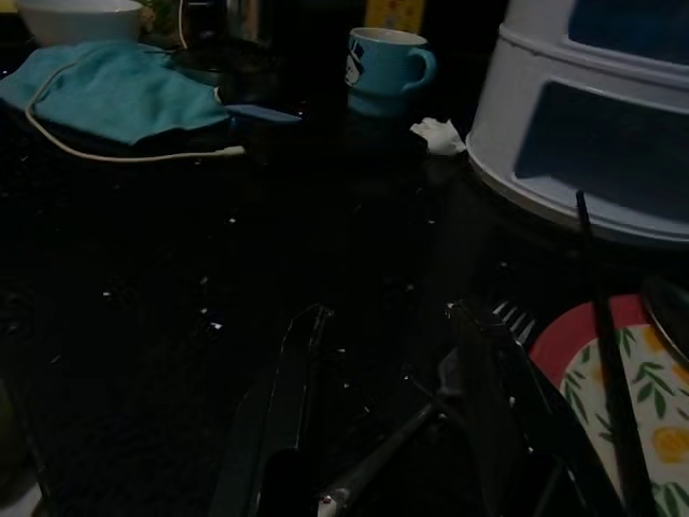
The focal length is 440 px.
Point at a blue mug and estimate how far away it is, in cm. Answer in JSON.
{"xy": [389, 65], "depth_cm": 47.6}
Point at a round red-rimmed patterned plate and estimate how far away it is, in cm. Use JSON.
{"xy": [565, 350], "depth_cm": 22.1}
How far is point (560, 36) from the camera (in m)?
0.314
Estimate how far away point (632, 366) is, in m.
0.217
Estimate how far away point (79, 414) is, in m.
0.179
